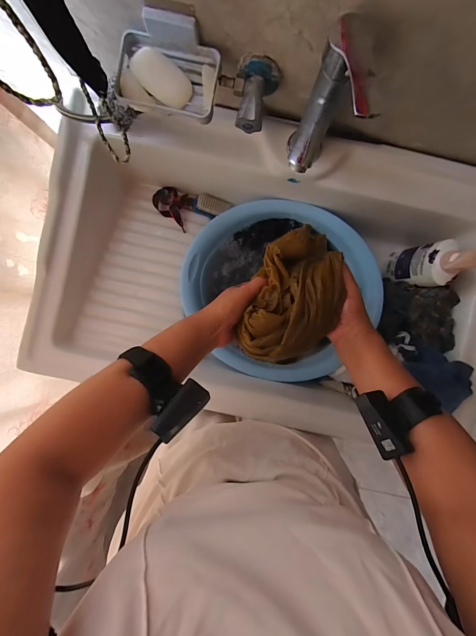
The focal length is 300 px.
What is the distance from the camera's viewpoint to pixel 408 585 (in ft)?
0.686

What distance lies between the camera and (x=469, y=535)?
0.258m

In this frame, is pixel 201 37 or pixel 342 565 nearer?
pixel 342 565

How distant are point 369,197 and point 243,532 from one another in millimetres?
545

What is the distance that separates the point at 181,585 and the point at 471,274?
2.083 ft

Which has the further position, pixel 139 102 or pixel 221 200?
pixel 221 200

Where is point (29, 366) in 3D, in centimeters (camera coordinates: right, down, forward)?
(-36.0, 8.3, 51.0)

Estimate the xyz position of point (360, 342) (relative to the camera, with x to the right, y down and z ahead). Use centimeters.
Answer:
(16.7, 3.3, 40.2)

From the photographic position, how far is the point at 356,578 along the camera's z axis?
21.1 cm

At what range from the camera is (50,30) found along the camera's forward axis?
0.993 ft

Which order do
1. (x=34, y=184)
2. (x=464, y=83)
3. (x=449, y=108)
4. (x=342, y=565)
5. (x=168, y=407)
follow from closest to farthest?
1. (x=342, y=565)
2. (x=168, y=407)
3. (x=464, y=83)
4. (x=449, y=108)
5. (x=34, y=184)

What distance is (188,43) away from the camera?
1.218ft

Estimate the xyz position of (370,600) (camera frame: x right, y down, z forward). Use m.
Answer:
(0.089, 0.189, 0.199)

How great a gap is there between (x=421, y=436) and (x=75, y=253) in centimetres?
58.9

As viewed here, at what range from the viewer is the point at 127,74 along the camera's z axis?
0.388 metres

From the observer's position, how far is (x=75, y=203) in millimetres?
519

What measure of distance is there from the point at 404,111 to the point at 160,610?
0.610 metres

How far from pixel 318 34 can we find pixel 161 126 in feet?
0.914

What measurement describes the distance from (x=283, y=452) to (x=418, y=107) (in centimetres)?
50.9

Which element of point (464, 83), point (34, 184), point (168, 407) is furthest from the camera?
point (34, 184)

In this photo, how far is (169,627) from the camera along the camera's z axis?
17.9 centimetres

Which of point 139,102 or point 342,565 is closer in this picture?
point 342,565

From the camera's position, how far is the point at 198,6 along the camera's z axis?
1.092 ft
